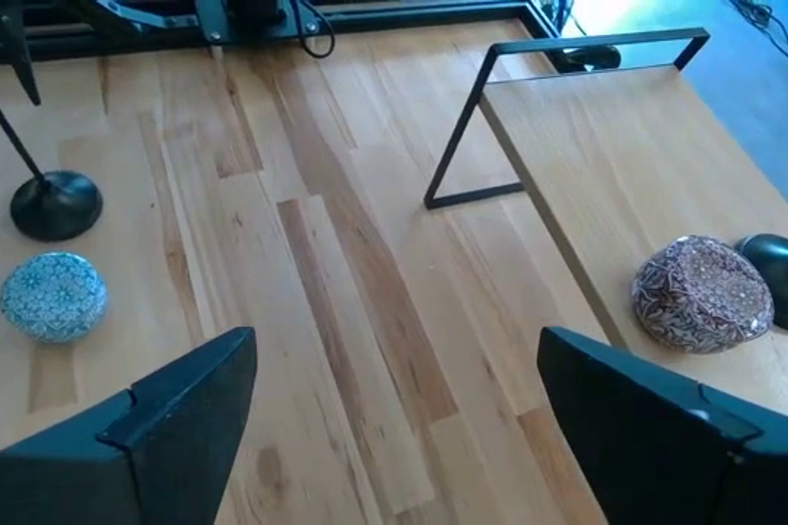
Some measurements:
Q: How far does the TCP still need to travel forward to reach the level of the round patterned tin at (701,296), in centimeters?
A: 12.5 cm
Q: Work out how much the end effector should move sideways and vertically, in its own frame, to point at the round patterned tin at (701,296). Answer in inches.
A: right: 6.4 in and down: 1.8 in
